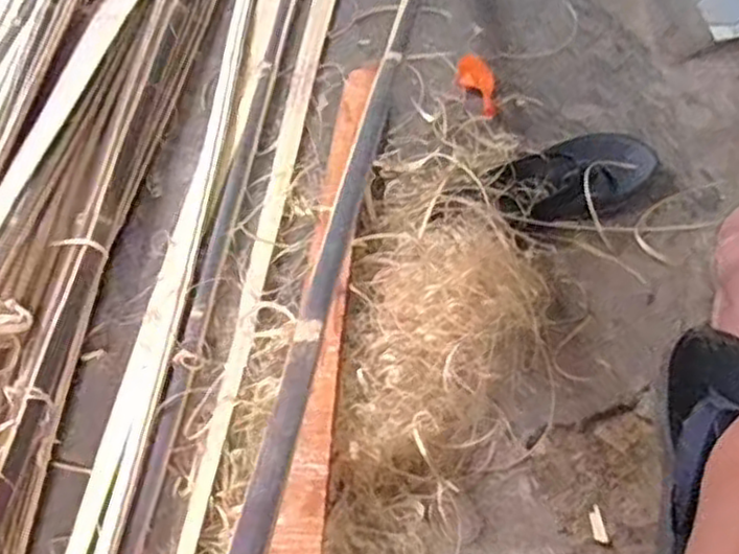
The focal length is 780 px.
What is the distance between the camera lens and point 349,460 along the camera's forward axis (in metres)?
0.737

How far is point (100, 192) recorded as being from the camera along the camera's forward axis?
0.962 meters

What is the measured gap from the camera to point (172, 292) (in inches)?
36.27

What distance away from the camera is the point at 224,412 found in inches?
32.29

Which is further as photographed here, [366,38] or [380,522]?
[366,38]

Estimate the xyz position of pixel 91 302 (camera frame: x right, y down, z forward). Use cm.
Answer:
(-31.3, 2.9, 89.8)

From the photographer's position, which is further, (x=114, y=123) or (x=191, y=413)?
(x=114, y=123)

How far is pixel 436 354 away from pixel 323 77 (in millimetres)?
518

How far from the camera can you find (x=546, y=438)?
0.789m

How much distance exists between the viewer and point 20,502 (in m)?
0.746

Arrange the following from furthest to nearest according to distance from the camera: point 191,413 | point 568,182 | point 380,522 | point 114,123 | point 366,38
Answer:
point 366,38 → point 114,123 → point 568,182 → point 191,413 → point 380,522

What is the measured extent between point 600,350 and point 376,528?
304mm

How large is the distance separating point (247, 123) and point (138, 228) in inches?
8.52

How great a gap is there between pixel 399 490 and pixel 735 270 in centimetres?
45.5

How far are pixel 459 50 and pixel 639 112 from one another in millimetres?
289

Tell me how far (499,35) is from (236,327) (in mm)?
643

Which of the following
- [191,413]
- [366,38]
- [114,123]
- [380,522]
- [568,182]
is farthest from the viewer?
[366,38]

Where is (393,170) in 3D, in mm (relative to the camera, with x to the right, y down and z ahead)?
(31, -134, 988)

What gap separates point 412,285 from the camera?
2.783 ft

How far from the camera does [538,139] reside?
1060mm

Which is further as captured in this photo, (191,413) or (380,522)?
(191,413)

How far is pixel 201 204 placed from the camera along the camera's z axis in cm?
100.1

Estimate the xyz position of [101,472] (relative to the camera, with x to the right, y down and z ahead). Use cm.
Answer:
(-26.4, 19.4, 78.9)
